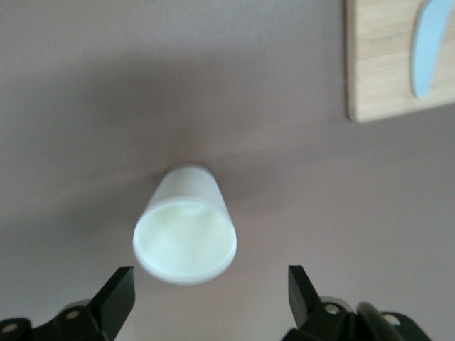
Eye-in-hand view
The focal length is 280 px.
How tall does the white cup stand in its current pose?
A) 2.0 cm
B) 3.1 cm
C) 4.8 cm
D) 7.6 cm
D
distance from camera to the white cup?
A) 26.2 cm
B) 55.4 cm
A
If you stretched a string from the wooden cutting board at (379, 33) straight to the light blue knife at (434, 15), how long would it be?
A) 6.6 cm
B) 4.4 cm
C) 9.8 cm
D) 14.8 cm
B
